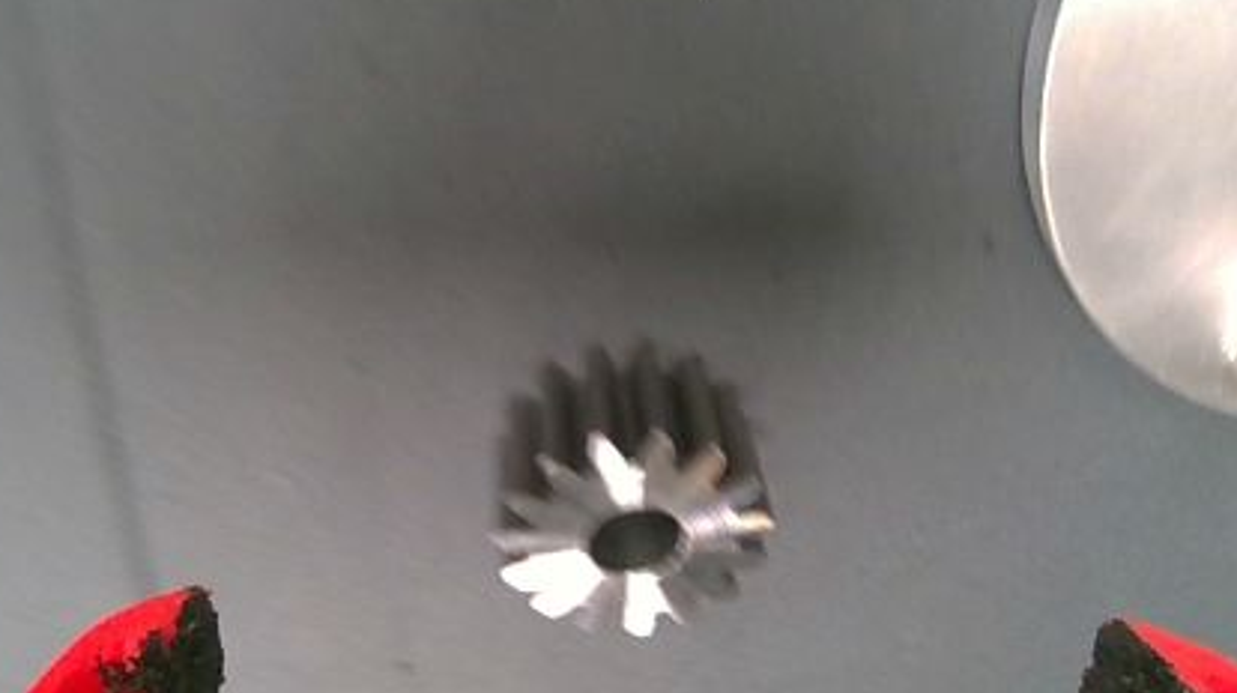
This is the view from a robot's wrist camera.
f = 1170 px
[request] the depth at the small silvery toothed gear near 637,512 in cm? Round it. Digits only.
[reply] 17
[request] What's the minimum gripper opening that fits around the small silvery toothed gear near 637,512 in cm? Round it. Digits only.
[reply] 4
